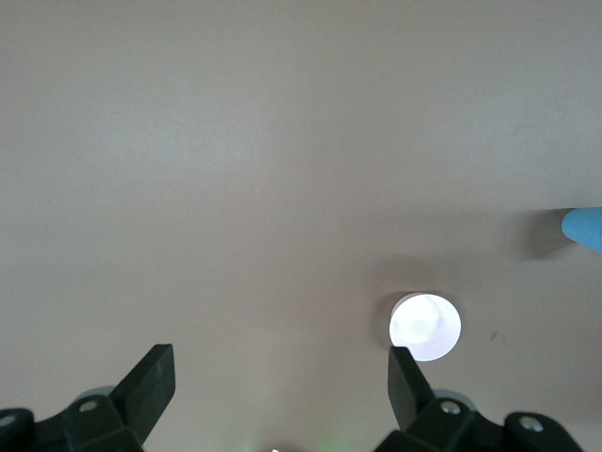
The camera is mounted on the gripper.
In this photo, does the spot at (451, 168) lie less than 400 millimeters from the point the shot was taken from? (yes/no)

no

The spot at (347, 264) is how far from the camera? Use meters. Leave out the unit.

0.64

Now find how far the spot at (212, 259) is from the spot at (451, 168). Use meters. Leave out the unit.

0.44

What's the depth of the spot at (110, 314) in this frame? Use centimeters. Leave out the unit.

67

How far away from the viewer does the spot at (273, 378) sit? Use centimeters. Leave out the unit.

67

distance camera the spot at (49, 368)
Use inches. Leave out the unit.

27

